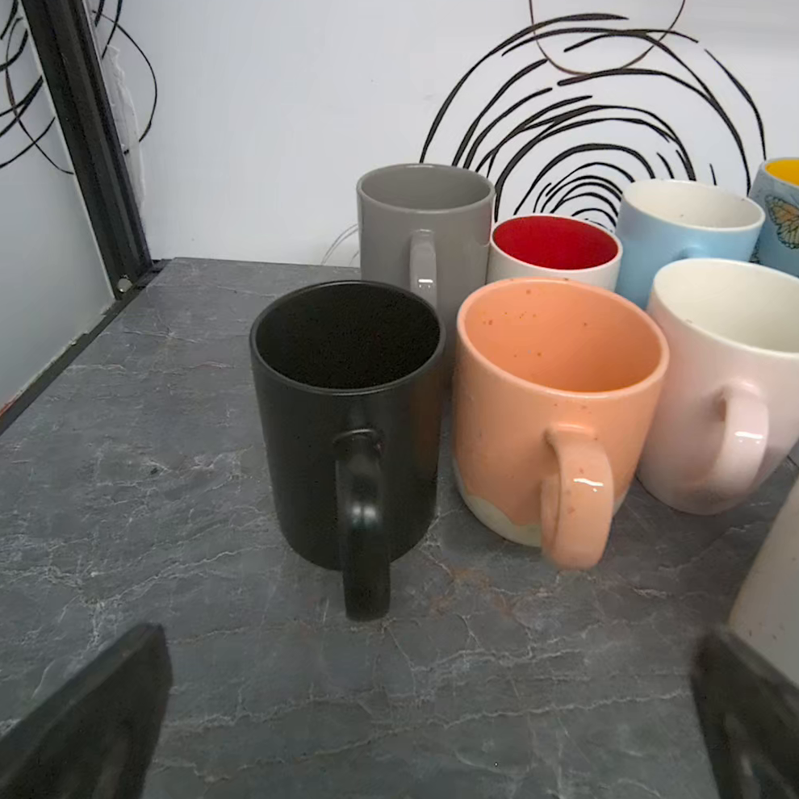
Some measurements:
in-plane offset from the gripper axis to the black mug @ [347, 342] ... Left: 3.8 centimeters, down: 3.2 centimeters.
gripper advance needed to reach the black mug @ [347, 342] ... 17.5 centimeters.
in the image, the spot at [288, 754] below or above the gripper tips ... Below.
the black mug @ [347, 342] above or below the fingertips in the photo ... Above.
